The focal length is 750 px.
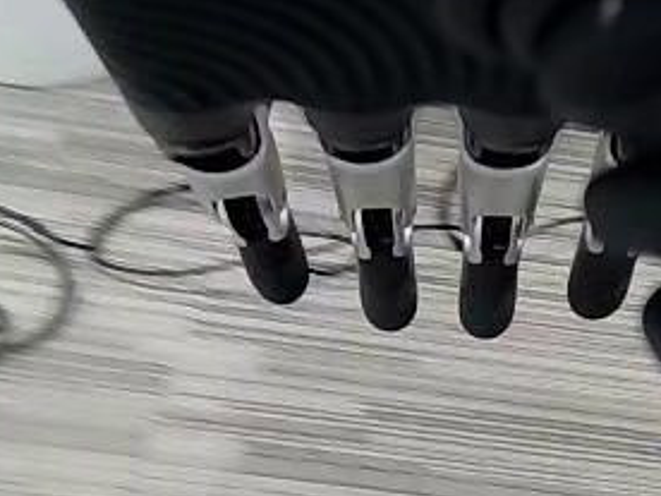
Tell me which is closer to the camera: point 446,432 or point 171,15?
point 171,15

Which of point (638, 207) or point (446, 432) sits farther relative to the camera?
point (446, 432)

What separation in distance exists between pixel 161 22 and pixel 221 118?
3.1cm

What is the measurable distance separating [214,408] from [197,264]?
0.16 metres

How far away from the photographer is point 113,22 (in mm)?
79

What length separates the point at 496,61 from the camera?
0.236ft

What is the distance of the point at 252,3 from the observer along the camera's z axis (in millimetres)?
72

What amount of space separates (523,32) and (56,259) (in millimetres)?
766

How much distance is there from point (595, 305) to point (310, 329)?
0.56 meters

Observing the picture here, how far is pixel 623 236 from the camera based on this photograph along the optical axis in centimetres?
7.2

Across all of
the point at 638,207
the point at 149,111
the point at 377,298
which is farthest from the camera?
the point at 377,298

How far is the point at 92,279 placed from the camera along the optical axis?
2.506 ft

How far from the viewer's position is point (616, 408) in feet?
2.14

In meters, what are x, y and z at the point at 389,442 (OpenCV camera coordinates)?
(0.049, 0.166, 0.633)

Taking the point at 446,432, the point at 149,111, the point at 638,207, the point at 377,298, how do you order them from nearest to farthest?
the point at 638,207, the point at 149,111, the point at 377,298, the point at 446,432

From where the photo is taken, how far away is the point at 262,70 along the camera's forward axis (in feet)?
0.27

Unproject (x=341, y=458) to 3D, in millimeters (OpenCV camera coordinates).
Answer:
(7, 177, 624)

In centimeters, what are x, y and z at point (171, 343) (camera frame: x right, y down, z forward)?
(-14.2, 8.9, 71.0)

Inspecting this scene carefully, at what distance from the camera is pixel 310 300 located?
2.406 ft

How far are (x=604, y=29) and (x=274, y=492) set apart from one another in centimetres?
59.3

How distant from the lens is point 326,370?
68.4 cm
